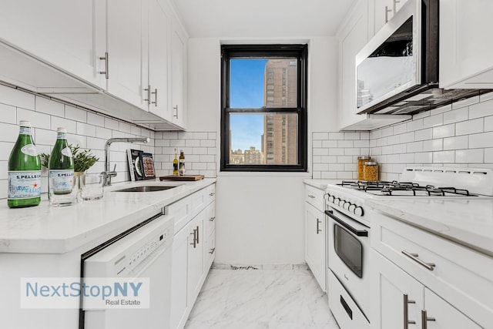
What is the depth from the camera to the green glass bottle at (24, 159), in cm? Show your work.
Edges: (24, 120), (24, 207)
Physical span across the line of sight ≈ 31.3 cm
Apparent span = 207 - 120 = 87 px
Focal length ≈ 260 px
Depth = focal length * physical span / apparent span = 260 * 31.3 / 87 = 93.5 cm
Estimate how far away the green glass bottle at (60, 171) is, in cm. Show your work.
Edges: (61, 127), (61, 205)
Physical span across the line of sight ≈ 30.8 cm
Apparent span = 205 - 127 = 78 px
Depth = focal length * physical span / apparent span = 260 * 30.8 / 78 = 102.7 cm
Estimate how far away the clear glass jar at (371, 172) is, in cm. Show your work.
Edges: (370, 161), (370, 181)
Physical span across the line of sight ≈ 18.9 cm
Apparent span = 181 - 161 = 20 px
Depth = focal length * physical span / apparent span = 260 * 18.9 / 20 = 245.7 cm
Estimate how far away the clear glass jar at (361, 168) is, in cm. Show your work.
Edges: (363, 155), (363, 180)
Physical span across the line of sight ≈ 24.0 cm
Apparent span = 180 - 155 = 25 px
Depth = focal length * physical span / apparent span = 260 * 24.0 / 25 = 249.6 cm
